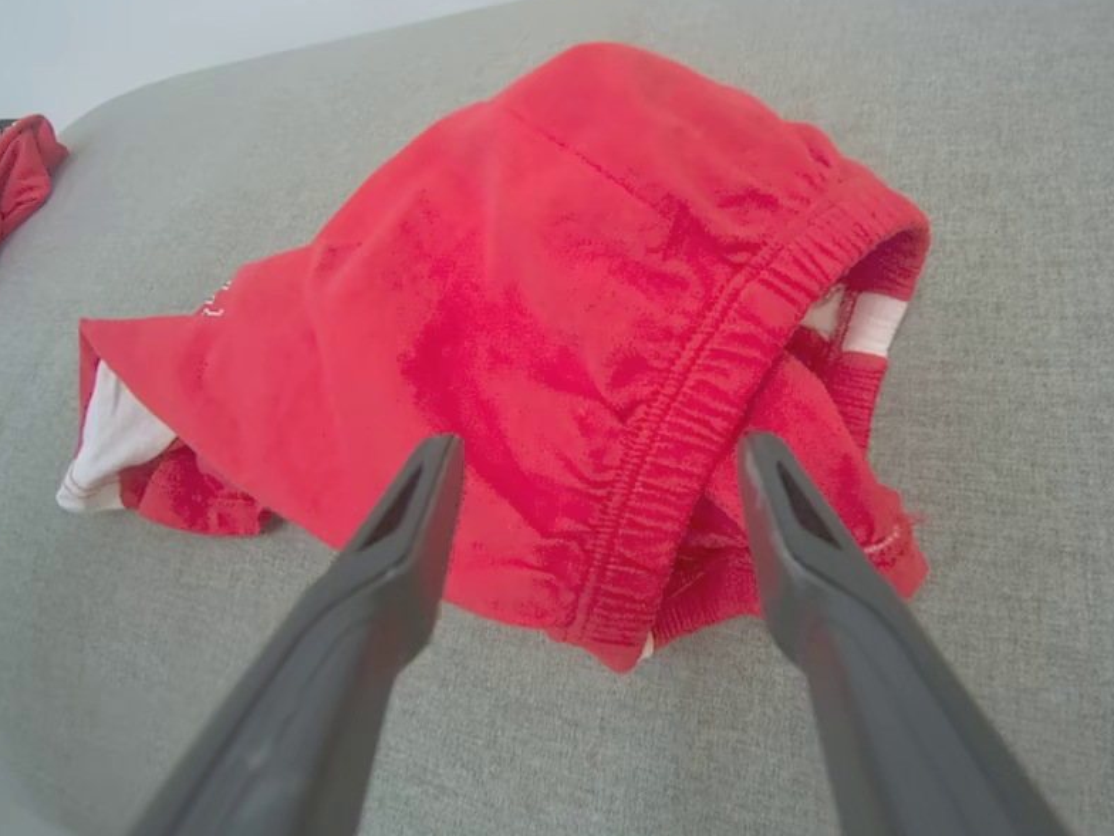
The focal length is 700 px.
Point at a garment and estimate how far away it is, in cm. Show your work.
Location: (601, 286)
Endpoints: (458, 603), (621, 46)
Size in the image = √((621 − 458)² + (603 − 46)²) = 580 px
Actual size ≈ 13.4 cm
Distance from the camera = focal length × actual size ÷ size in the image = 700 × 13.4 ÷ 580 = 16.2 cm
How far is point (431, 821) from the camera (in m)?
0.18
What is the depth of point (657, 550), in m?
0.14
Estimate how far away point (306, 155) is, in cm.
36.5
